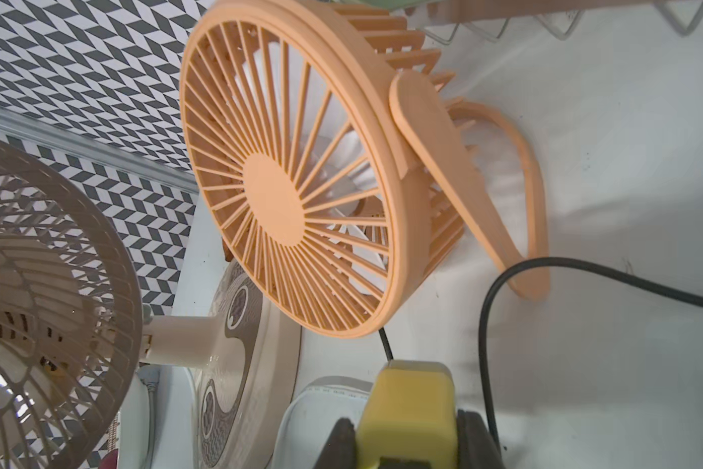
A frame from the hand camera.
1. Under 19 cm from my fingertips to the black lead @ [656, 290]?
yes
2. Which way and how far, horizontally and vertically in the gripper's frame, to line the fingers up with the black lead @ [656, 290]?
8.7 cm right, then 2.4 cm up
